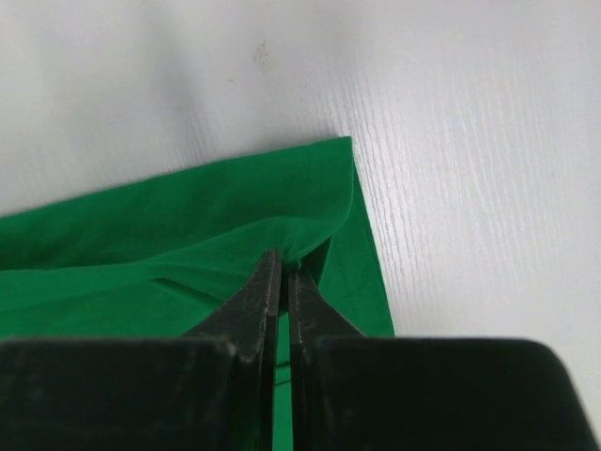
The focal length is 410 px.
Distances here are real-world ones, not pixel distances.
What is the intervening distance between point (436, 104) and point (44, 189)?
0.22 meters

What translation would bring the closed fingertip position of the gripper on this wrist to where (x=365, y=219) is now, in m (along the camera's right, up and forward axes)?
(0.043, 0.021, 0.086)

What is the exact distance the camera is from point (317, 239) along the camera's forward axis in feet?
0.67

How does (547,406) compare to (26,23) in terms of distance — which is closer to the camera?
(547,406)

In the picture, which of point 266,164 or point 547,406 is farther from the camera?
point 266,164

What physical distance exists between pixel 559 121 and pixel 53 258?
0.983 feet

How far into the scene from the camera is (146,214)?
0.726 feet

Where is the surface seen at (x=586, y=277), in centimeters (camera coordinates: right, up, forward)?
(18.6, -3.4, 26.4)

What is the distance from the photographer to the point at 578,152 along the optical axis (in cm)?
24.4

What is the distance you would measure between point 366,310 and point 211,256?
0.326 feet

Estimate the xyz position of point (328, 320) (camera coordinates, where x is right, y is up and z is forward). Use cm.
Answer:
(0.6, -2.1, 9.1)

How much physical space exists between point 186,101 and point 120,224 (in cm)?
7.6

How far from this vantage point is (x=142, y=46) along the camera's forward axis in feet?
0.68

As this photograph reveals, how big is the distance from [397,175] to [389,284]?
0.07m

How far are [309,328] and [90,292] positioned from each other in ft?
0.61

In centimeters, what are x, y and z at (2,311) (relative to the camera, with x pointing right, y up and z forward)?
(-16.9, -4.9, 22.6)

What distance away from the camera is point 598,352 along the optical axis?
27.8 cm

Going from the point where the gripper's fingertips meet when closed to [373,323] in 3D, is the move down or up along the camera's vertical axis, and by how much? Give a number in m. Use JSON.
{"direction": "down", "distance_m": 0.042}

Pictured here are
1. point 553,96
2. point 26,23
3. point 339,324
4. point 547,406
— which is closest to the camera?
point 547,406

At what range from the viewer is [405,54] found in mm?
222

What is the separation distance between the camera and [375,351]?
3.4 cm

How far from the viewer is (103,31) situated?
20.5 centimetres

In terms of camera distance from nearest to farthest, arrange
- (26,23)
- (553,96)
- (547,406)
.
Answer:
(547,406) < (26,23) < (553,96)

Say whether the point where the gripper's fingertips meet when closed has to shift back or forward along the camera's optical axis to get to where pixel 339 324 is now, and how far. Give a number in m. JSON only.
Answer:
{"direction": "back", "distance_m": 0.060}

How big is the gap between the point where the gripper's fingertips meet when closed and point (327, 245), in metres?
0.08

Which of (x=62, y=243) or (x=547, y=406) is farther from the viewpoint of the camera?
(x=62, y=243)

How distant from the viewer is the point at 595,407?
11.32 inches
